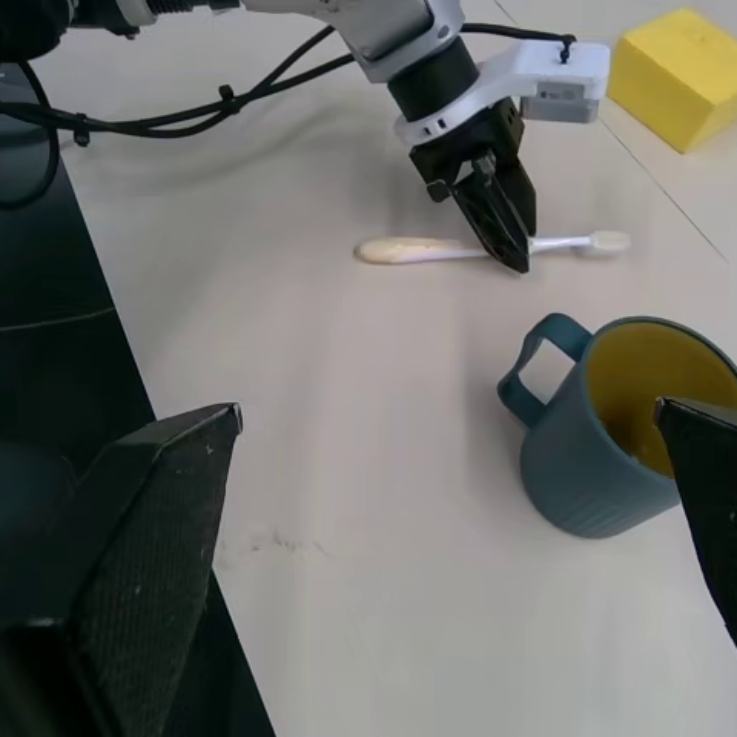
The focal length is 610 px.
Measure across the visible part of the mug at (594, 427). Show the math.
Real size ≈ 11.4 cm
Endpoints: (532, 499), (683, 327)
Size in pixels = √((683 - 532)² + (499 - 327)²) = 229 px
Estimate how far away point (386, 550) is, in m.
0.306
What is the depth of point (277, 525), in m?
0.303
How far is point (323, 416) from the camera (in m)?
0.337
